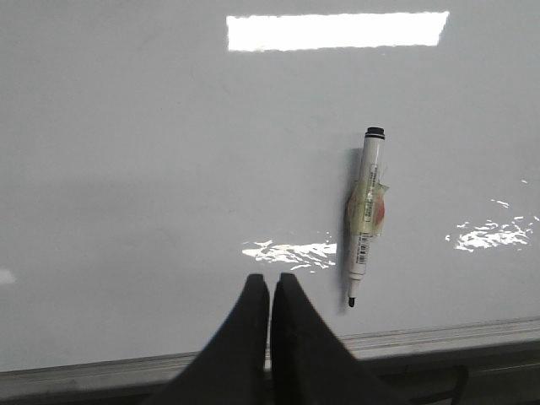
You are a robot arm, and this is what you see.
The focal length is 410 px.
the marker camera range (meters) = 0.313
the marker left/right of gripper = right
